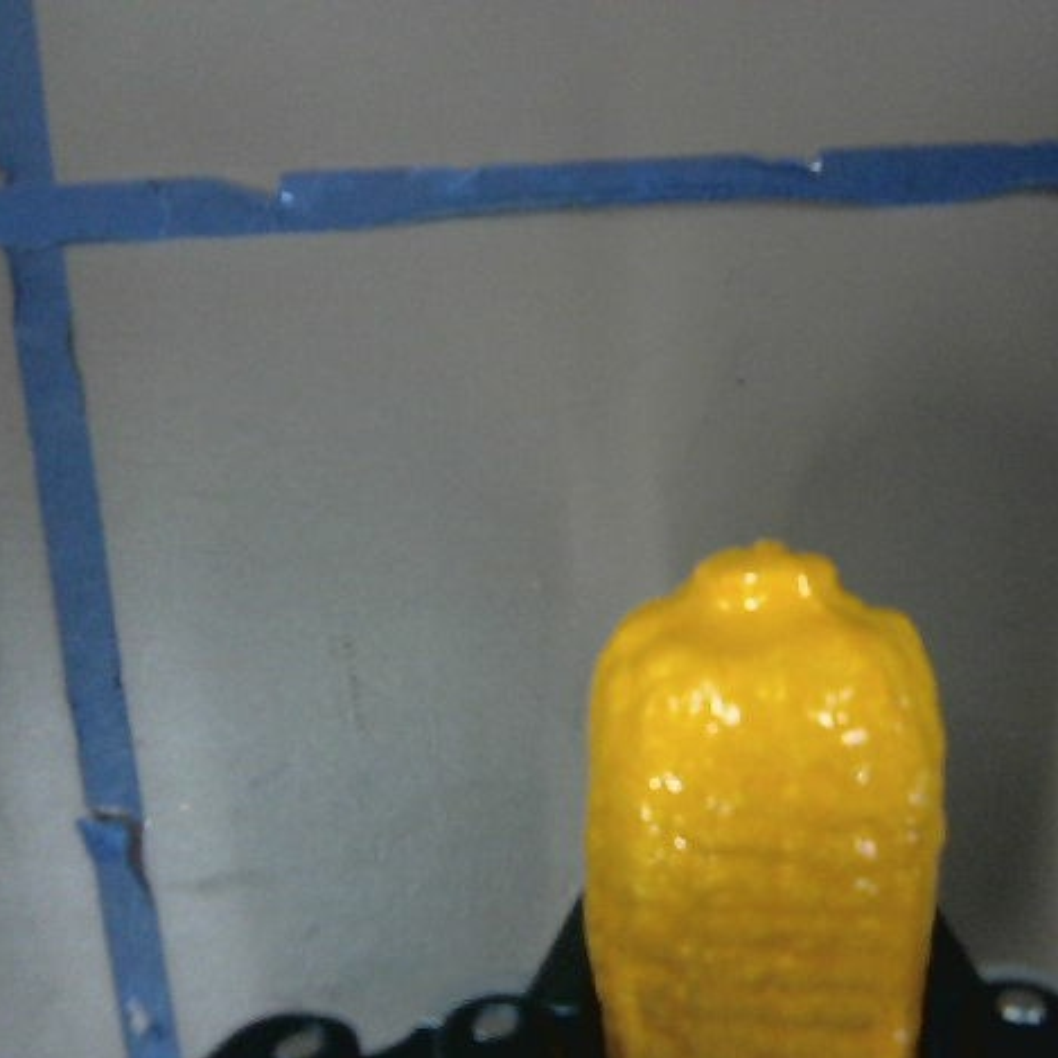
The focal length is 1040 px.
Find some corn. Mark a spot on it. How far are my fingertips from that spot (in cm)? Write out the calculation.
Where the fingertips would meet: at (747, 926), depth: about 16.0 cm
Corn: at (765, 788), depth: about 11.0 cm
Ahead = object depth - fingertip depth = 11.0 - 16.0 = -5.0 cm
Right of the fingertips: about -0.1 cm
Down from the fingertips: about -3.3 cm
Total distance = sqrt(ahead^2 + right^2 + down^2) = sqrt((-5.0)^2 + (-0.1)^2 + (-3.3)^2) = 6.0 cm
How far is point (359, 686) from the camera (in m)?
0.186
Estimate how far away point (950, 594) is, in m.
0.188
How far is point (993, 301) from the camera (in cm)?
17.9
